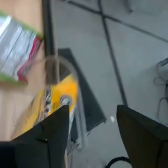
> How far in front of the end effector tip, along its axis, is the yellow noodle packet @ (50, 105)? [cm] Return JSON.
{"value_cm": 5.0}
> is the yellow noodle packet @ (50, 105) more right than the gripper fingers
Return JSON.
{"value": false}
